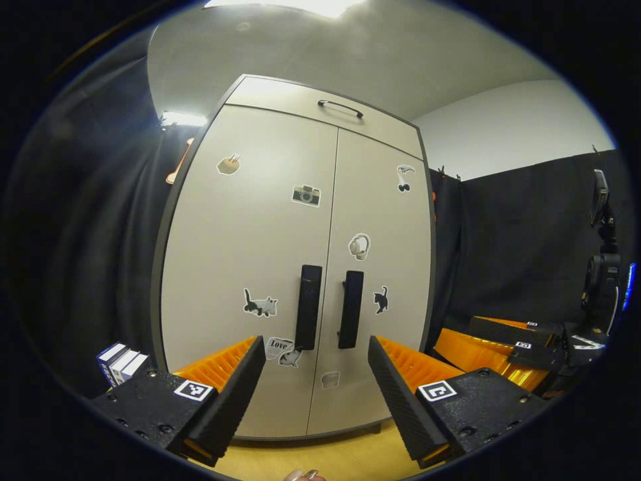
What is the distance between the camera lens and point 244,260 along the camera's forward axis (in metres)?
0.294

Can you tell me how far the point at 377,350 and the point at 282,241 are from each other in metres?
0.232

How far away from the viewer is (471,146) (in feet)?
3.704

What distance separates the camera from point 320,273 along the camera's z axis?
0.297m

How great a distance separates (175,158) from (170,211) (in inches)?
30.31

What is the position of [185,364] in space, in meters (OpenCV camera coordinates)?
(-0.205, 0.215, 0.225)

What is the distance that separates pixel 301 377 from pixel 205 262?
0.268m

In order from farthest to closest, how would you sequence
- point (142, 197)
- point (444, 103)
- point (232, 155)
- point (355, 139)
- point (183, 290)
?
1. point (444, 103)
2. point (142, 197)
3. point (355, 139)
4. point (232, 155)
5. point (183, 290)

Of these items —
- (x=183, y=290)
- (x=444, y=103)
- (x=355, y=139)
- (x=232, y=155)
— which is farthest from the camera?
(x=444, y=103)

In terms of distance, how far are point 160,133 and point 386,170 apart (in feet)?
3.561

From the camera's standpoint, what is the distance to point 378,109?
470 millimetres

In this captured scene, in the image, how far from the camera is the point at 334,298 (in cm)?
33.8

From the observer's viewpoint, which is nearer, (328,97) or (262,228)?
(262,228)

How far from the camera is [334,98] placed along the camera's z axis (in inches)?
16.53

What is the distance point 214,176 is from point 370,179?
0.291 meters

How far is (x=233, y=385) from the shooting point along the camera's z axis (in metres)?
0.076

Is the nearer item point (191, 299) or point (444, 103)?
point (191, 299)

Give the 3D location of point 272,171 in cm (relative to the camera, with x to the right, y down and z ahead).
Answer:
(-8.0, -13.0, 33.1)

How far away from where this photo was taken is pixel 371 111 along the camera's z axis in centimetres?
45.4

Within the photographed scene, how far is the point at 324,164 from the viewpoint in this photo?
1.215ft

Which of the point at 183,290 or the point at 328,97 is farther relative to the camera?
the point at 328,97

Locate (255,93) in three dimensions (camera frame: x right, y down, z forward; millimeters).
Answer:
(-139, -362, 344)

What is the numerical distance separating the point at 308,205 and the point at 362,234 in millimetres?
113
